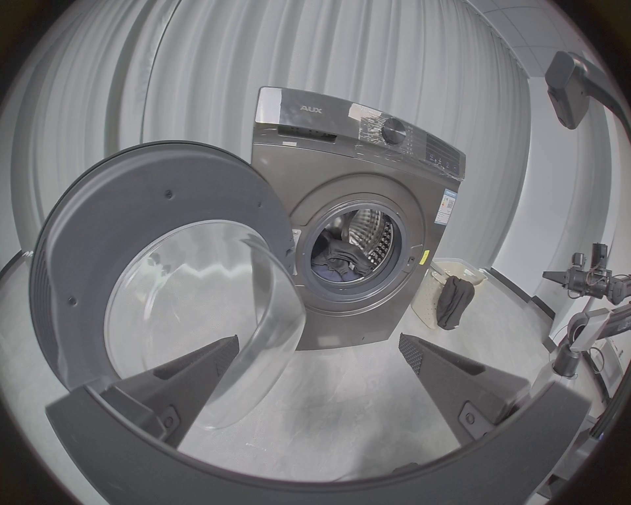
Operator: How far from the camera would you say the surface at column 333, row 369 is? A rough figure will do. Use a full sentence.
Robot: In this image, the depth of the surface at column 333, row 369 is roughly 60 centimeters.
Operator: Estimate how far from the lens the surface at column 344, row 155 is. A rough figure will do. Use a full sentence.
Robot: From the lens, the surface at column 344, row 155 is about 34 centimeters away.
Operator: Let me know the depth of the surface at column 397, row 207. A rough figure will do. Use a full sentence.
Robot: The surface at column 397, row 207 appears at a camera distance of 43 centimeters.
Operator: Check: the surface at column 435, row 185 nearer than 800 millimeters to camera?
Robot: Yes
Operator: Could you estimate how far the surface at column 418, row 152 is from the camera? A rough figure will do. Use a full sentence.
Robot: Looking through the camera, the surface at column 418, row 152 is about 34 centimeters away.
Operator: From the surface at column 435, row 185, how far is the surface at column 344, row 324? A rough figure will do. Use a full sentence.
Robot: distance from the surface at column 435, row 185 to the surface at column 344, row 324 is roughly 55 centimeters
